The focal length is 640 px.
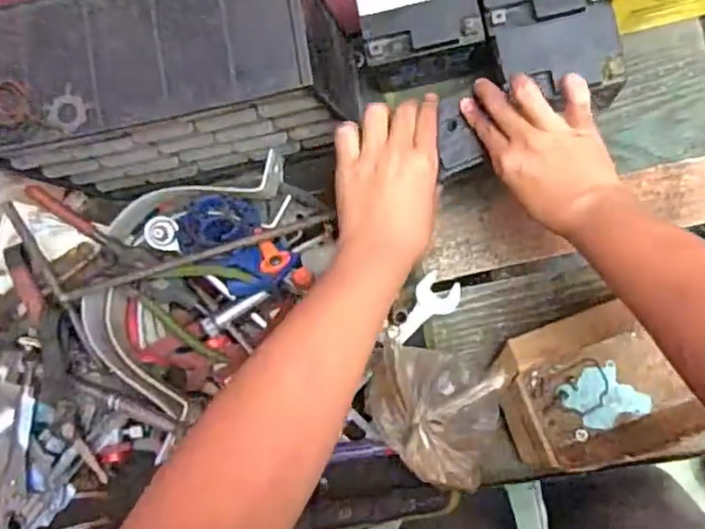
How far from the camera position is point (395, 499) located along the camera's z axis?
0.65 metres

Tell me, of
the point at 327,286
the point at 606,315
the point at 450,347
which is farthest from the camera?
the point at 450,347

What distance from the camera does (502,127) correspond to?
507 millimetres

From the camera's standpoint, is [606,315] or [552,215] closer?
[552,215]

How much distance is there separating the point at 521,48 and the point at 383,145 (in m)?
0.17

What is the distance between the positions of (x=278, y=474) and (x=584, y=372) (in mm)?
365

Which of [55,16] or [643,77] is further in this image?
[643,77]

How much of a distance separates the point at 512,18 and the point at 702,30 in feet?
0.72

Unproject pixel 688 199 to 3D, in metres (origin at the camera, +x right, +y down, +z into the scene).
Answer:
(0.338, -0.065, 0.608)

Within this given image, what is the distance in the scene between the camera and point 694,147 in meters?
0.62

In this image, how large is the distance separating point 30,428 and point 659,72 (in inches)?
28.78

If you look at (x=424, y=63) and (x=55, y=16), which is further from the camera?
(x=424, y=63)

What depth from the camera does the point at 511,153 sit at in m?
0.50

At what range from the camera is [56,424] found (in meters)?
0.68

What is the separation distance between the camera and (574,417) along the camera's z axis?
634mm

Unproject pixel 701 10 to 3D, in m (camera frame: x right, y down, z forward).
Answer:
(0.344, -0.251, 0.591)

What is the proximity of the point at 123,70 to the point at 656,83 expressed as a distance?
50.4 centimetres

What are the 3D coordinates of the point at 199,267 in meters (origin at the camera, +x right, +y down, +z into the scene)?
(-0.148, 0.002, 0.649)

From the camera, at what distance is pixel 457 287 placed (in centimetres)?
64.9

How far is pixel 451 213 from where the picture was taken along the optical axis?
2.170 feet

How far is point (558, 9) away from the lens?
551mm

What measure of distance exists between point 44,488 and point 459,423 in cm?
44.3

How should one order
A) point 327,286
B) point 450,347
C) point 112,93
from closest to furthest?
point 327,286 < point 112,93 < point 450,347
